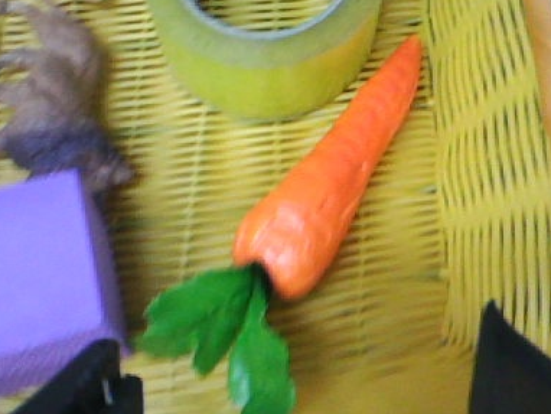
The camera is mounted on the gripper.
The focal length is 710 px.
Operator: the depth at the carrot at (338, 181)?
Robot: 292 mm
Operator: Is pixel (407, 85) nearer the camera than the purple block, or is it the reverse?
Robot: the purple block
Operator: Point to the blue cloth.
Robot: not found
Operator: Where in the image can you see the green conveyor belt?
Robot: no green conveyor belt in this image
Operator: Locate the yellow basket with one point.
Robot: (509, 152)
